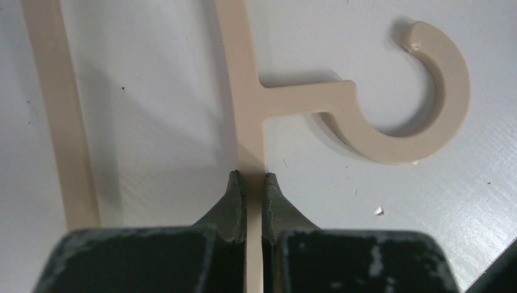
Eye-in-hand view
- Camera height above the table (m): 0.16
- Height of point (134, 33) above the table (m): 0.00
